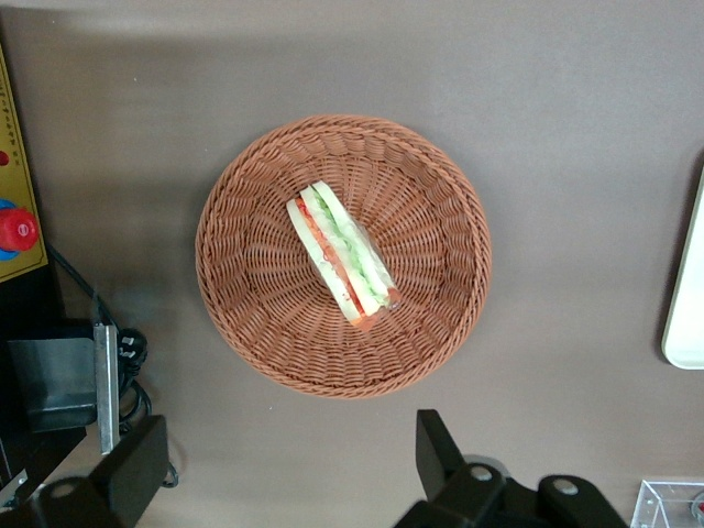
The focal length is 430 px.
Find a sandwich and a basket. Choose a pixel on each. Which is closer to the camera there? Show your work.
Sandwich: pixel (342, 255), depth ≈ 37.4 cm
Basket: pixel (253, 331), depth ≈ 46.8 cm
Comparison: 37.4 < 46.8
Closer to the camera: sandwich
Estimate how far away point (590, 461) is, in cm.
55.8
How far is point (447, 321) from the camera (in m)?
0.454
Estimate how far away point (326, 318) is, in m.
0.485
